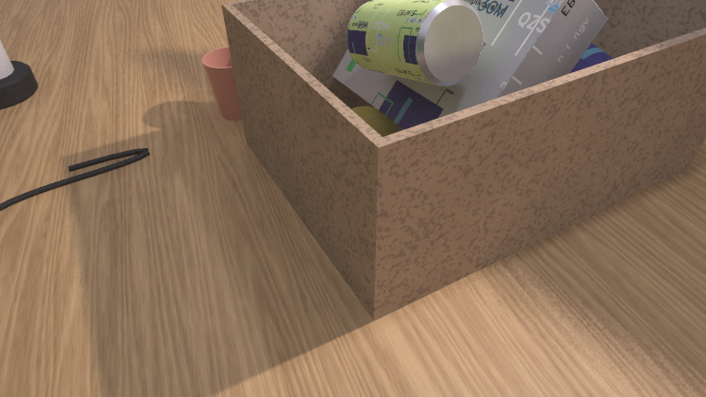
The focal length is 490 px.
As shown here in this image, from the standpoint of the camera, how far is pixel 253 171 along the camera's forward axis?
554 millimetres

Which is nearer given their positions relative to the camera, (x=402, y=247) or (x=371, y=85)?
(x=402, y=247)

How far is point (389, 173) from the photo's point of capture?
1.007ft

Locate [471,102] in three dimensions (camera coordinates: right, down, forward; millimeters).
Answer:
(101, -82, 422)

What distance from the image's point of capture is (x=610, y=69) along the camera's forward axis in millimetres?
364

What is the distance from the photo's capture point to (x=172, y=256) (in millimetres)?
454

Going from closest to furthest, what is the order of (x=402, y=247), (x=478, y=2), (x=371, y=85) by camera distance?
(x=402, y=247)
(x=478, y=2)
(x=371, y=85)

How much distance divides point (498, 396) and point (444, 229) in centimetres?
12.2

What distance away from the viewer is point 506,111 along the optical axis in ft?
1.084

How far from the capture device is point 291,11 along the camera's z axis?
20.58 inches

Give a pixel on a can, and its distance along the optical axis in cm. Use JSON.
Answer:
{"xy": [417, 39], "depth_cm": 37.2}

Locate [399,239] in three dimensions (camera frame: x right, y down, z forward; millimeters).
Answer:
(33, 29, 353)

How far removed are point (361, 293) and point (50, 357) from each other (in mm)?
250

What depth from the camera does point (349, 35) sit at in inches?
18.09

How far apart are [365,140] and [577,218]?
0.279 meters

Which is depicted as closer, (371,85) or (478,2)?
(478,2)

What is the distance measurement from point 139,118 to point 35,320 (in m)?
0.327

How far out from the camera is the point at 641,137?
0.450 meters
